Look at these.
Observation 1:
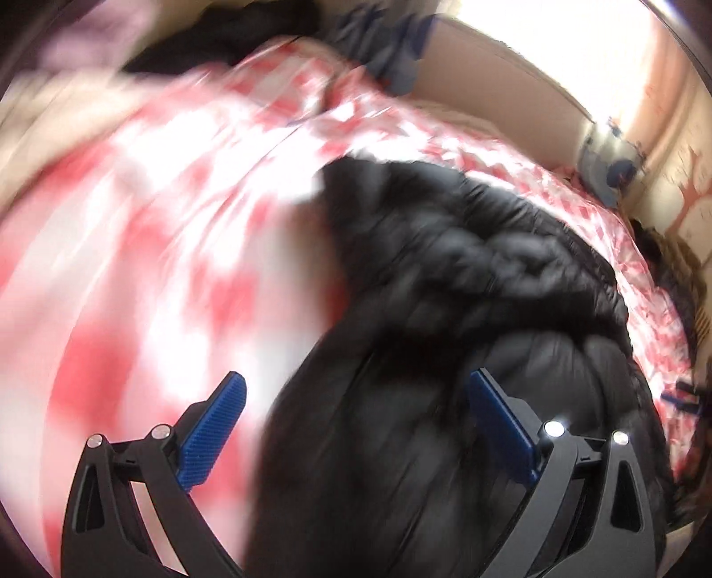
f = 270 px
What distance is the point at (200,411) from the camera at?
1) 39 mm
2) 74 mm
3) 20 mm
2
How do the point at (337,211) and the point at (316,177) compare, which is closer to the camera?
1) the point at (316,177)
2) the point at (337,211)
2
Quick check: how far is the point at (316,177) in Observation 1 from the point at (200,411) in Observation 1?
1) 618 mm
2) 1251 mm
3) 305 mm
3
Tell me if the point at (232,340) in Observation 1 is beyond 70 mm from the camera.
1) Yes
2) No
1
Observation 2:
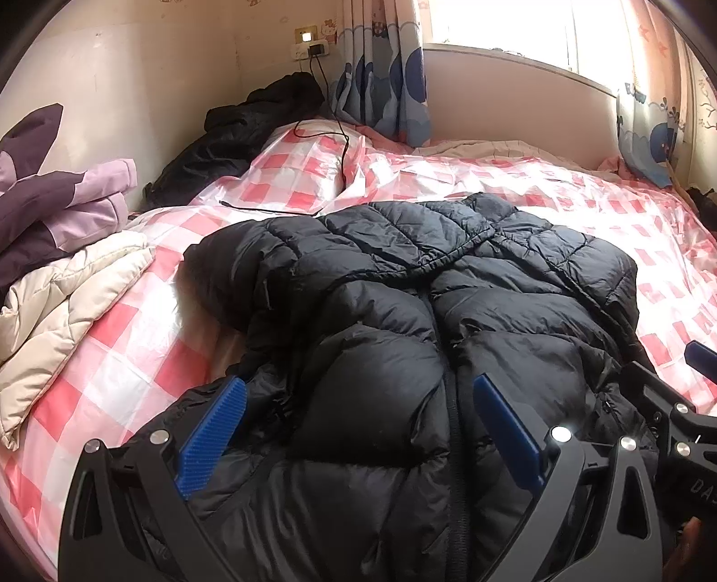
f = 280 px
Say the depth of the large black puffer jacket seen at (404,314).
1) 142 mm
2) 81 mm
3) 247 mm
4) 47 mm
3
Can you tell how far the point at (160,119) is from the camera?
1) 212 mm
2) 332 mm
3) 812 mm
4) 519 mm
4
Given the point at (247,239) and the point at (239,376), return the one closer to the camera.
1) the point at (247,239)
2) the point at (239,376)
2
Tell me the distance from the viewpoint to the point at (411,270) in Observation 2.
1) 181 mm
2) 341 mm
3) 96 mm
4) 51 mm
2
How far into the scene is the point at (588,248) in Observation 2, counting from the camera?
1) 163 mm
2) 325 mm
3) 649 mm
2
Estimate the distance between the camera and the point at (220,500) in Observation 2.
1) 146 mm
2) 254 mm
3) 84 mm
1
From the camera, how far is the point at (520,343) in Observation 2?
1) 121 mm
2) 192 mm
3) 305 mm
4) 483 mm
2
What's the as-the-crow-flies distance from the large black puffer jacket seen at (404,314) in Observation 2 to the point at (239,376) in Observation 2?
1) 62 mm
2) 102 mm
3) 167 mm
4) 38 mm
3
